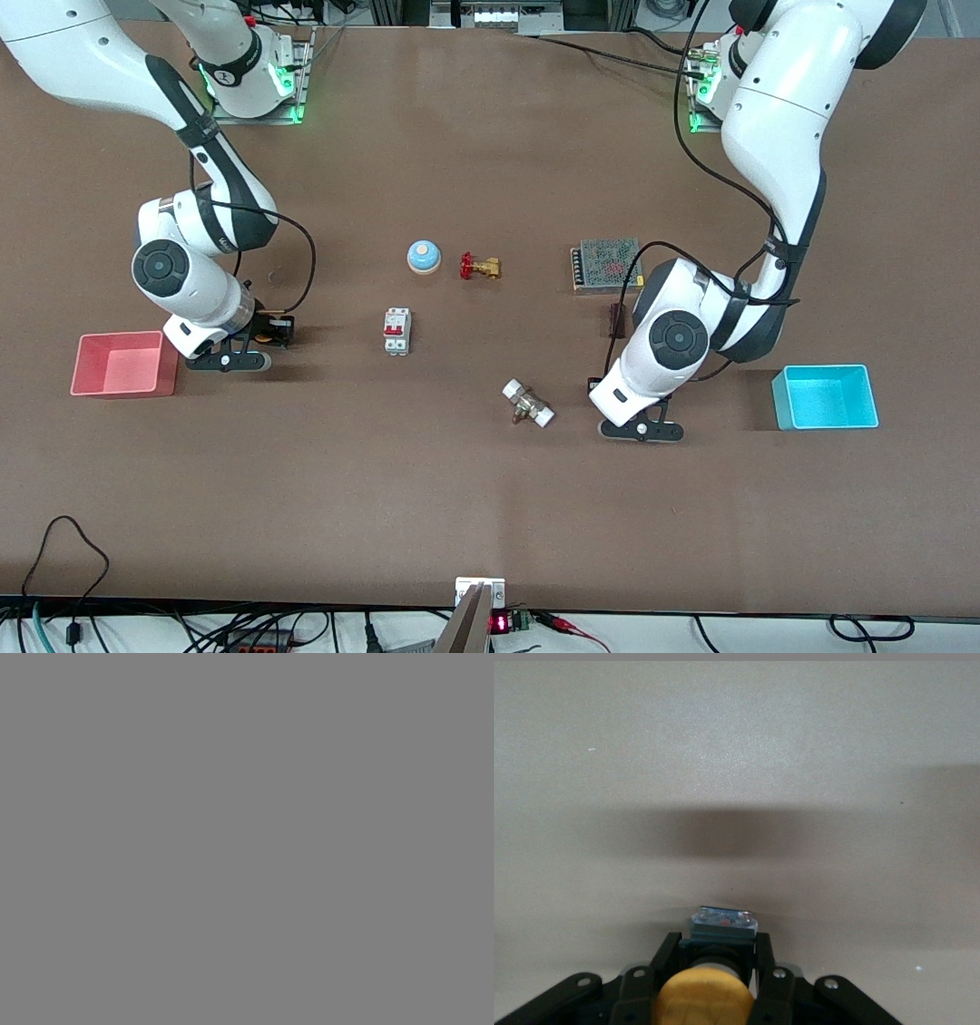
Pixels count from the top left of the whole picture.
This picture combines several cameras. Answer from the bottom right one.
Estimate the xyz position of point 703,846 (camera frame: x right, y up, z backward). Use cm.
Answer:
(-2.1, -0.1, -17.2)

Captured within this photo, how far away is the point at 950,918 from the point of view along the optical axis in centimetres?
17.7

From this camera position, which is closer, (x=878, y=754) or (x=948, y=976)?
(x=878, y=754)

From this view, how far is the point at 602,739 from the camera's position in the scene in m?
0.16

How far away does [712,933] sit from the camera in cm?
14.7

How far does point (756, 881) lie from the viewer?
0.17 metres

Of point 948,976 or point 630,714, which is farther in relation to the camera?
point 948,976

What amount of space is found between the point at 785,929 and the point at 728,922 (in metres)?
0.04

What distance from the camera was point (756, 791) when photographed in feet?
0.54

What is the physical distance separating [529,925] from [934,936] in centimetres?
25.2

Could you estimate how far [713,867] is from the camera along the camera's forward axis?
174 mm

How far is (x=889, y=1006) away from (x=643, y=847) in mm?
186

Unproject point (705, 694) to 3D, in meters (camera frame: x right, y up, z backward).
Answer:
(-0.018, 0.081, -0.157)

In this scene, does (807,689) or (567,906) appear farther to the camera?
(567,906)

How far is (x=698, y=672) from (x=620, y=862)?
0.12 meters

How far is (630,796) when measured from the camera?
16.7 centimetres

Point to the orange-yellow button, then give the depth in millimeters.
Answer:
(703, 998), 101 millimeters

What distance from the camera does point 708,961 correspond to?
0.402 feet
